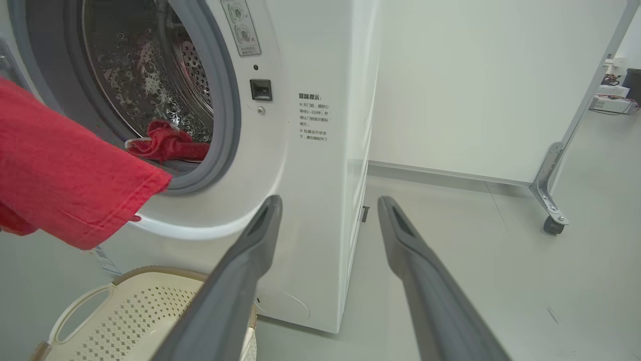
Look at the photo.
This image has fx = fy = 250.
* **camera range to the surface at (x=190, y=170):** 38.5 cm
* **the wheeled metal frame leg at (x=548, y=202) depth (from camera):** 74.1 cm
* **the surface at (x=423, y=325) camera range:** 6.2 cm
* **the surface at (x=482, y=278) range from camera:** 58.4 cm
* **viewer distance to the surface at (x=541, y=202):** 75.2 cm
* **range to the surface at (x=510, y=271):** 60.4 cm
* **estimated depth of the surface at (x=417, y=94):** 73.9 cm
